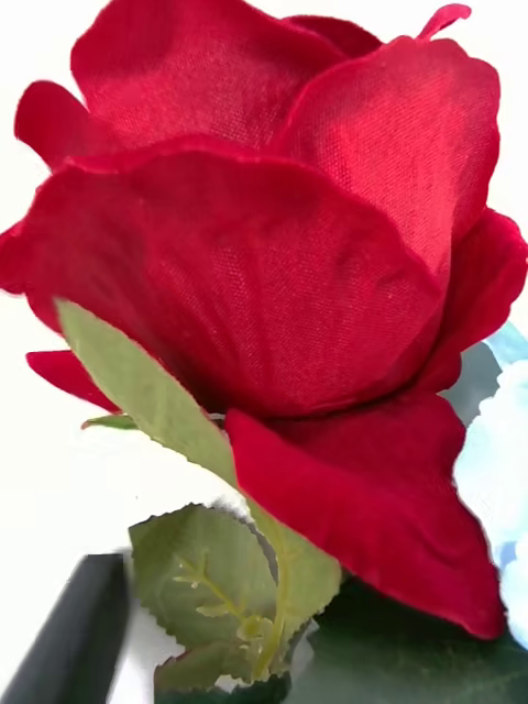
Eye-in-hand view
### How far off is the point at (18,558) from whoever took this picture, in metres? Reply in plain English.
Relative to the camera, the point at (18,558) sits at a depth of 0.105 metres.

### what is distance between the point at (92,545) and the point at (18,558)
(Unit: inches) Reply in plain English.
Taking depth into account, the point at (92,545) and the point at (18,558) are 0.7 inches apart.

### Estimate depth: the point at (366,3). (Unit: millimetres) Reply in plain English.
The z-distance from the camera to the point at (366,3) is 122 millimetres.

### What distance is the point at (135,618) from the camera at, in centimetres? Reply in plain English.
The point at (135,618) lies at roughly 10.1 centimetres from the camera.

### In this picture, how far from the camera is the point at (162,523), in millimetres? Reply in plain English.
The point at (162,523) is at a depth of 96 millimetres.

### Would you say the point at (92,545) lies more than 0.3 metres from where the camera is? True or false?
false

